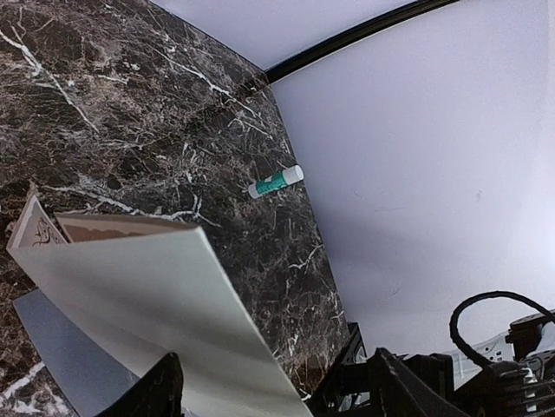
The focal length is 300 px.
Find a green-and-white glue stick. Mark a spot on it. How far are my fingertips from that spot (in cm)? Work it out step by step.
Where the fingertips would meet: pixel (277, 368), depth ~ 9.2 cm
Green-and-white glue stick: pixel (276, 182), depth ~ 45.0 cm
Forward = object depth - fingertip depth = 45.0 - 9.2 = 35.8 cm
Right of the fingertips ~ 0.7 cm
Down from the fingertips ~ -9.6 cm
Total distance = sqrt(forward**2 + right**2 + down**2) = sqrt(35.8**2 + 0.7**2 + (-9.6)**2) = 37.1 cm
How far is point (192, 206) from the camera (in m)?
0.35
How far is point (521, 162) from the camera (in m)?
0.52
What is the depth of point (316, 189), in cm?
77.2
